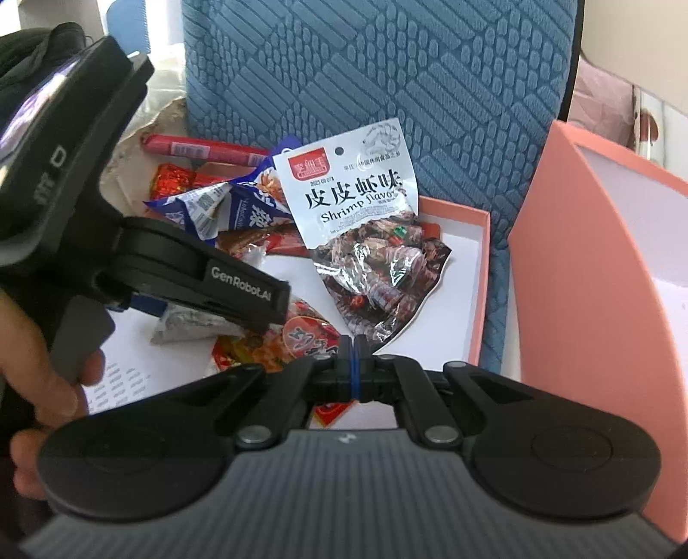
The pink lid @ <602, 267> sits 11.2 cm from the camera.
The red packet @ <300, 340> has a depth from the camera of 20.2 cm.
The spot at pixel <328, 383> sits 9.3 cm from the camera.
When the spot at pixel <526, 169> and the spot at pixel <96, 221> are compared by camera distance, the farther is the spot at pixel <526, 169>.
The range from the camera to the spot at pixel <301, 402> is 7.4 cm.
The distance between the lens and the spot at pixel <156, 125> is 25.5 cm.
The spot at pixel <385, 261> is at a depth of 22.3 cm.
Relative to the camera, the spot at pixel <253, 62> sits at a depth of 24.5 cm.
